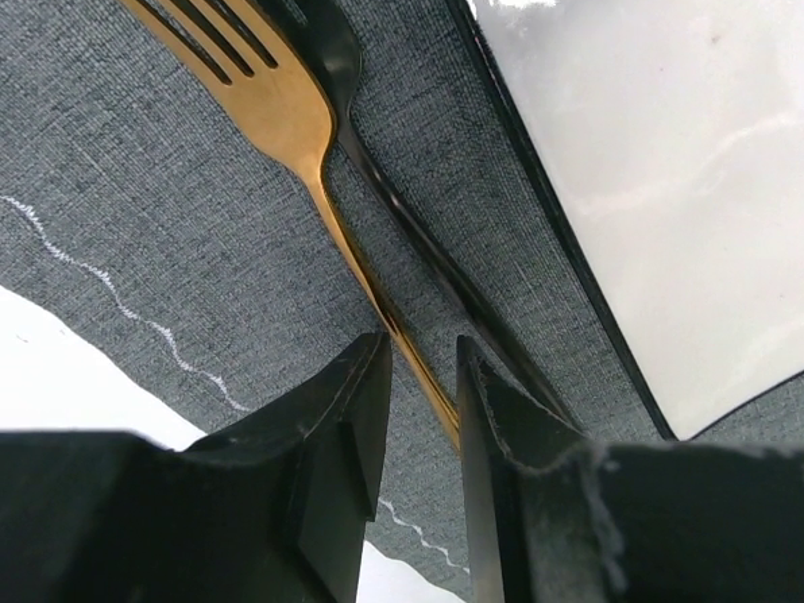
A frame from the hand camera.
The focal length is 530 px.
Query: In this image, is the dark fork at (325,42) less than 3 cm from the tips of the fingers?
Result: No.
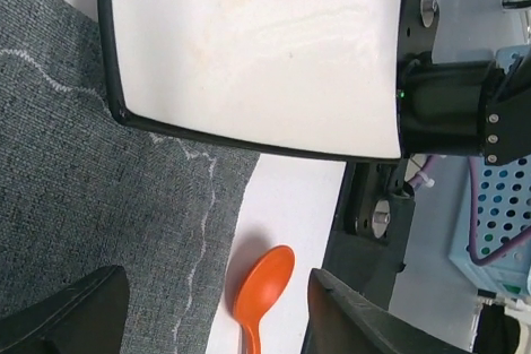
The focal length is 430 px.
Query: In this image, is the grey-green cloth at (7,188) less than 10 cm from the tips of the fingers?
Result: Yes.
